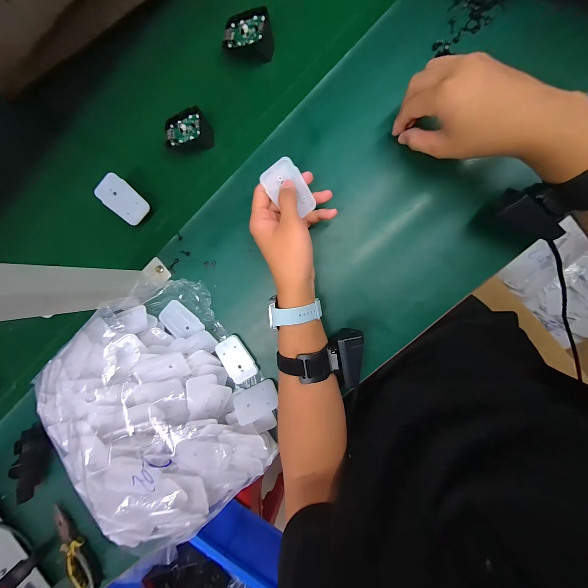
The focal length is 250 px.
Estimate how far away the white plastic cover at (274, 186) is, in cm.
30.1
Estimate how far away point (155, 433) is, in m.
0.308
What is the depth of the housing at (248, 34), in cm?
33.1
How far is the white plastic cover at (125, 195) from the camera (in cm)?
36.3
